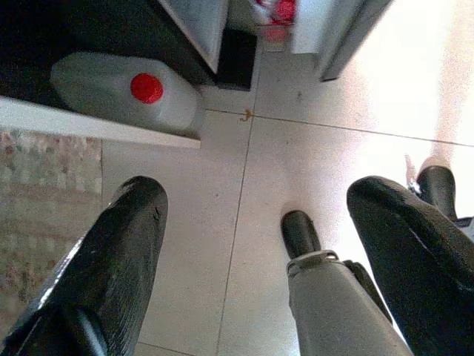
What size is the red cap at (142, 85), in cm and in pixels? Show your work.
True span ~ 4.6 cm
Endpoints: (132, 79), (161, 96)
Apparent span = sqrt((161 - 132)**2 + (96 - 79)**2) = 34 px
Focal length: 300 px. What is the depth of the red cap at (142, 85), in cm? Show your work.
Distance = focal length * true span / apparent span = 300 * 4.6 / 34 = 40.6 cm
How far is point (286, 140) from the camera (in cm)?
63.9
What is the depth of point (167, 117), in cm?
48.6
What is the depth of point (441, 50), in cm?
58.4
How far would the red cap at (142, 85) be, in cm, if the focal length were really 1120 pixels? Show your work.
Distance = focal length * true span / apparent span = 1120 * 4.6 / 34 = 151.5 cm
